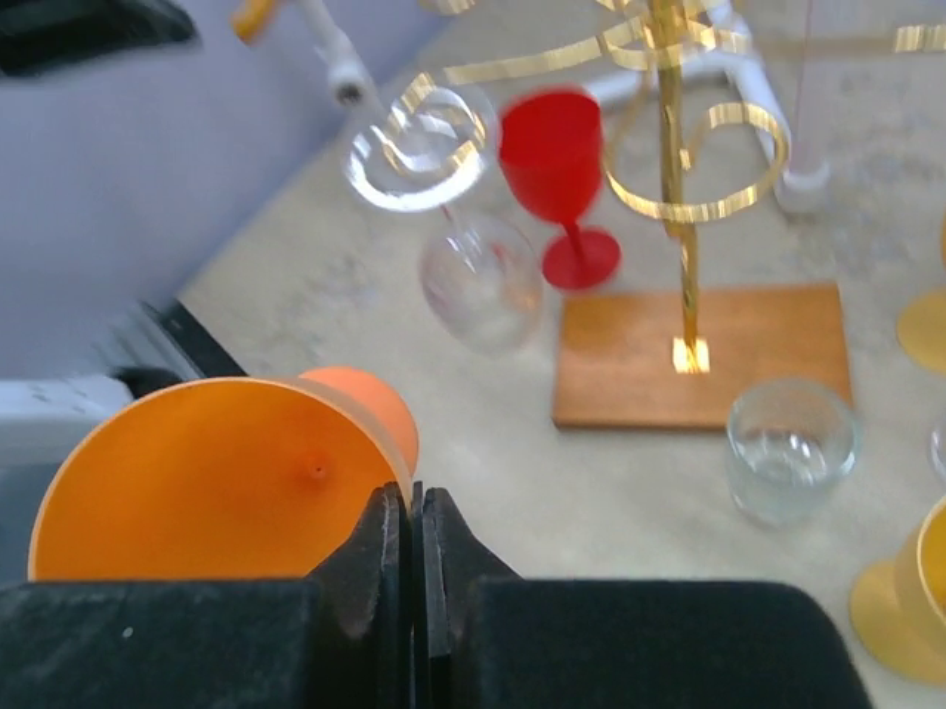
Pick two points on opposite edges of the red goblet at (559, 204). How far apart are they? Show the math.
Physical size ≈ 17.8 cm
Endpoints: (543, 92), (571, 288)
Size in the image = √((571 − 543)² + (288 − 92)²) = 198 px
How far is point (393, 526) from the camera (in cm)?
10.7
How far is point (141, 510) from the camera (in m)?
0.144
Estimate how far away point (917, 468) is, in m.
0.433
